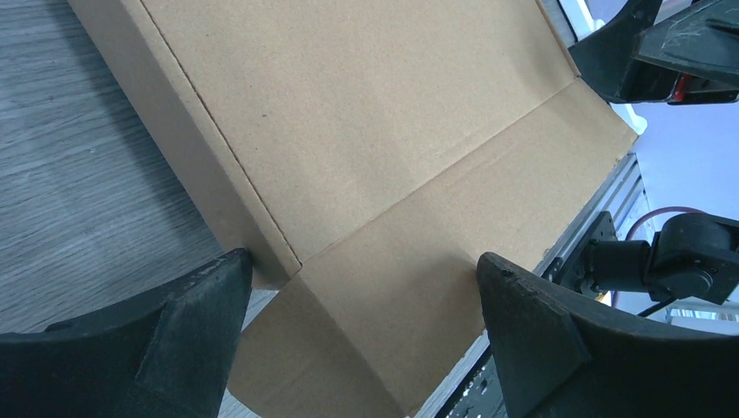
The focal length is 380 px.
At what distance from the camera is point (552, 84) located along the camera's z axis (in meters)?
0.247

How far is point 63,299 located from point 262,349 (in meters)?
0.098

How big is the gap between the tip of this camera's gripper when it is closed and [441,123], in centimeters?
7.4

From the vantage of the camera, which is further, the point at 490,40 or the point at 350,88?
the point at 490,40

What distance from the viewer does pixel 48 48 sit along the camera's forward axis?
159 millimetres

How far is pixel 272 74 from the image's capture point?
133 mm

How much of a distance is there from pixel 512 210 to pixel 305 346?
0.380 feet

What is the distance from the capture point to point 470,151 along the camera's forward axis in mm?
181

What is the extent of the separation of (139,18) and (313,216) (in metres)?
0.082

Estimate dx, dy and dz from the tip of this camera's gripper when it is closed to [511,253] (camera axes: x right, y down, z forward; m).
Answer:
(0.067, 0.001, 0.020)

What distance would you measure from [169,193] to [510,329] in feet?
0.539

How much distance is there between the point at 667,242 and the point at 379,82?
1.342ft

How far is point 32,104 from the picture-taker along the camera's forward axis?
0.154m

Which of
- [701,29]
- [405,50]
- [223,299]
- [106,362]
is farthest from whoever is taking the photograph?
[701,29]

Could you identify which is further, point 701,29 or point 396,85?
point 701,29

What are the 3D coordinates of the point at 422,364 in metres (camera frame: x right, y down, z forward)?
(0.018, 0.051, 0.126)

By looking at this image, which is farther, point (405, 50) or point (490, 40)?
point (490, 40)

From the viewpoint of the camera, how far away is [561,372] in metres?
0.083

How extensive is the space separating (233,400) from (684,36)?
30.6 centimetres

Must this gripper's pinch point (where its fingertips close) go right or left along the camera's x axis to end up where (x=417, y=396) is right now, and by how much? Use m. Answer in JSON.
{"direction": "right", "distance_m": 0.018}

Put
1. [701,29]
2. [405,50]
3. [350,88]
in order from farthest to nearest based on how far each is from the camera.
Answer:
[701,29] > [405,50] > [350,88]

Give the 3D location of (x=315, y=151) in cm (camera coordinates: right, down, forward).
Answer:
(-1.9, -2.1, 13.5)

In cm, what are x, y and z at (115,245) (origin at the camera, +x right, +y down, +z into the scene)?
(-11.5, 1.5, 16.9)

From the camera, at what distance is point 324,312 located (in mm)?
121

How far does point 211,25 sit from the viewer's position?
0.125m

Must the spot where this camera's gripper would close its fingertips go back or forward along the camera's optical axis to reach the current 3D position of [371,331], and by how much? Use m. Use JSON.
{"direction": "back", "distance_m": 0.026}

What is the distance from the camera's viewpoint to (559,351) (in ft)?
0.275
